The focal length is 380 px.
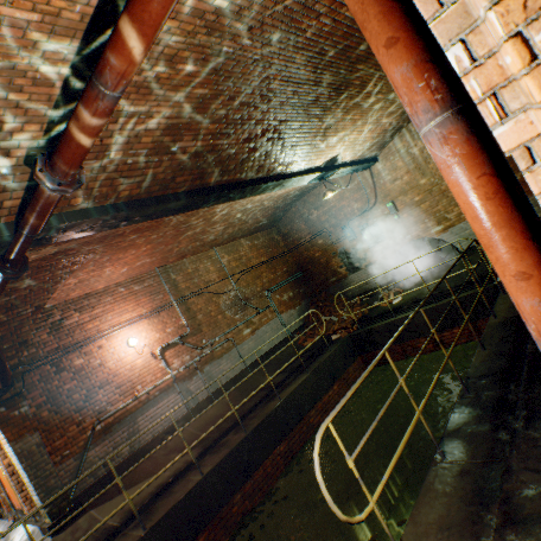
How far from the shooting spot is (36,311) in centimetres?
763

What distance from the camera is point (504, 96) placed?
3.79ft

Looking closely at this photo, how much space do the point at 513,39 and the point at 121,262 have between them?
30.5 ft

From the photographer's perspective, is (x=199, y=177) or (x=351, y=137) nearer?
(x=199, y=177)

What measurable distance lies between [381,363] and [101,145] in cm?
972

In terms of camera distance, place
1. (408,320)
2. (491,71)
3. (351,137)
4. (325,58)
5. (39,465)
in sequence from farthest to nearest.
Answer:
(351,137) > (39,465) > (325,58) > (408,320) > (491,71)

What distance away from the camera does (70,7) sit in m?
2.59

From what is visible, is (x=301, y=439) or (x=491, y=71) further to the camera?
(x=301, y=439)

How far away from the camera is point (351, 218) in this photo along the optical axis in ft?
42.3

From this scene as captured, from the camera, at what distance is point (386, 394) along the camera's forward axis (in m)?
11.5

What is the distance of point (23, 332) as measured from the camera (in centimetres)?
758

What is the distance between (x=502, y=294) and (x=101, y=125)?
7929mm

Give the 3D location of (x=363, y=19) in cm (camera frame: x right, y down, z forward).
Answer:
(37, -98, 145)

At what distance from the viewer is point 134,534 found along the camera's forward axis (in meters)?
6.37

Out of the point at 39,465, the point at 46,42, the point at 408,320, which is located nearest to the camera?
the point at 46,42

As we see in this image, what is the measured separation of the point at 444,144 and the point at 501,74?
0.96 ft

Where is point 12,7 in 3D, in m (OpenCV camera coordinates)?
(-1.59, -1.63, 2.42)

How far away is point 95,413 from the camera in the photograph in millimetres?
8527

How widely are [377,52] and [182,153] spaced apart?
4.08 metres

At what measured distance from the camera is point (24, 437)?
7.43 metres

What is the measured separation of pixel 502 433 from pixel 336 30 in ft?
15.7

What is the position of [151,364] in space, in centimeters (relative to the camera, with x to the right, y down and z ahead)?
(-296, 235, 973)

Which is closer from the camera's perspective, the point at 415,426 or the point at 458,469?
the point at 458,469
